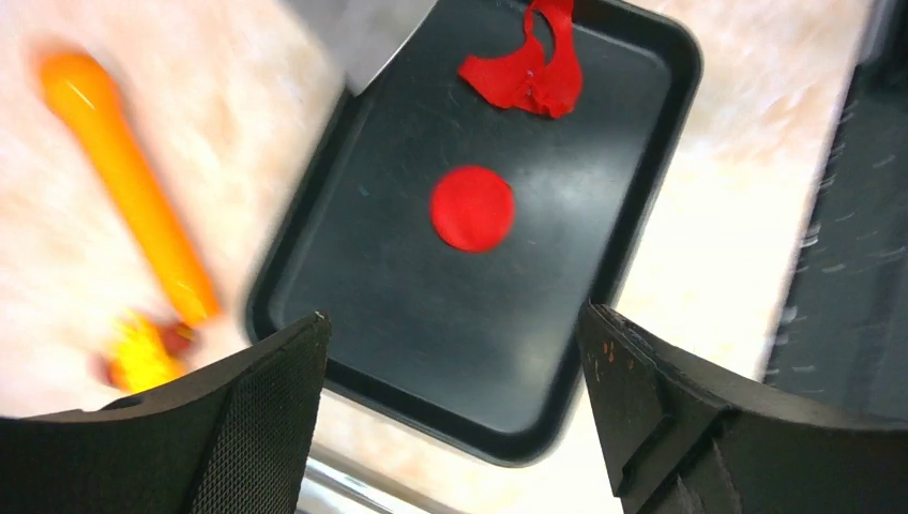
Relative to the orange handle, does the gripper go away from or toward it when sliding slightly right in the camera's view?
[a] toward
[b] away from
b
Would a gripper starting at the right edge of the image have more or less risk of hitting the orange handle than one at the left edge?
[a] less
[b] more
a
